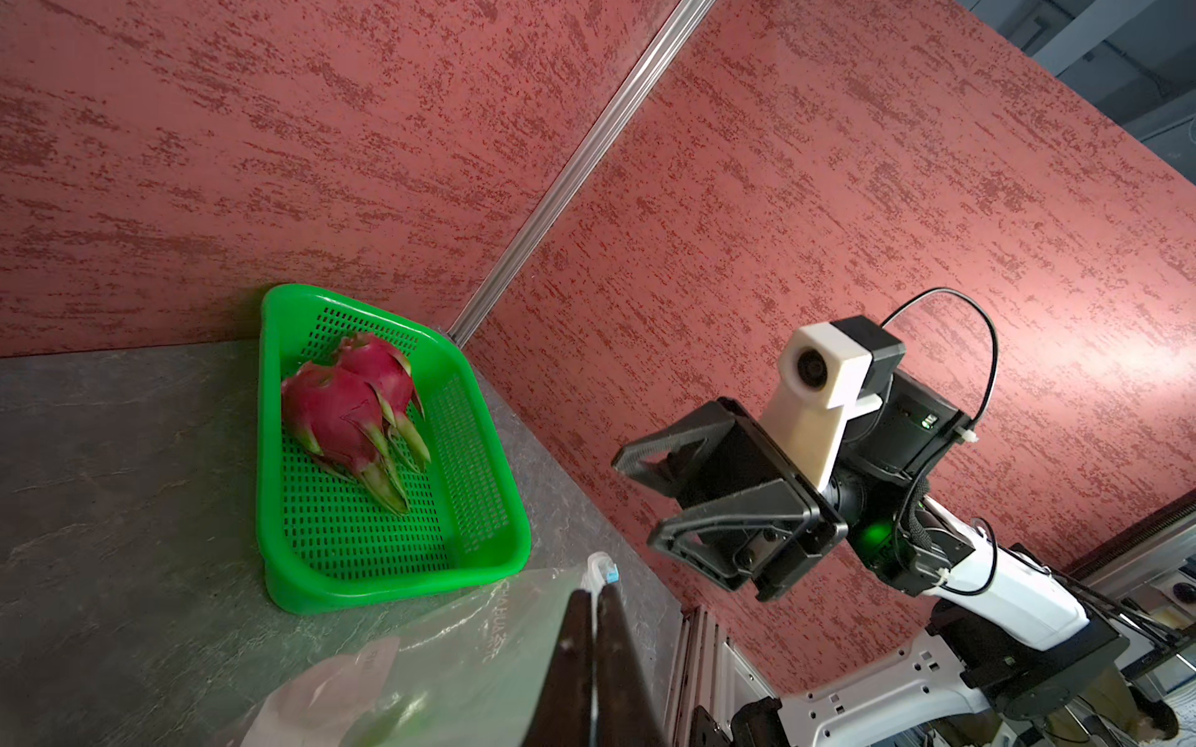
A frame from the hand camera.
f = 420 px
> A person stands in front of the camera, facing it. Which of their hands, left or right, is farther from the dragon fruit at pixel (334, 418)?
left
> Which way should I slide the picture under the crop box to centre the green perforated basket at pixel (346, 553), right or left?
right
